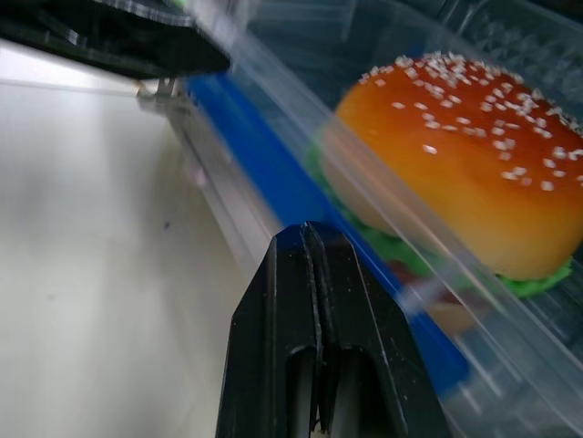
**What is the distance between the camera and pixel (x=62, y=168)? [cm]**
21.9 centimetres, roughly.

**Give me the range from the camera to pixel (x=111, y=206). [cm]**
That's 20.8 centimetres.

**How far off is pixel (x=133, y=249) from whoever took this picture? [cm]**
I'd say 19.1 centimetres.

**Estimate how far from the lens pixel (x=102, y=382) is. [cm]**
The camera is 14.0 centimetres from pixel (x=102, y=382).

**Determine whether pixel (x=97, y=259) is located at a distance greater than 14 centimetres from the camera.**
yes

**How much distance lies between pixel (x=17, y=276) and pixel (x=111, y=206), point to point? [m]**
About 0.060 metres, straight-line.

